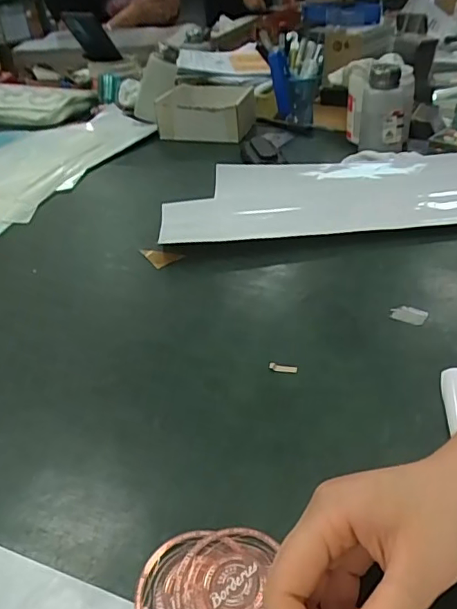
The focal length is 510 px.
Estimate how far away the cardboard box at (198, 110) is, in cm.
84.1
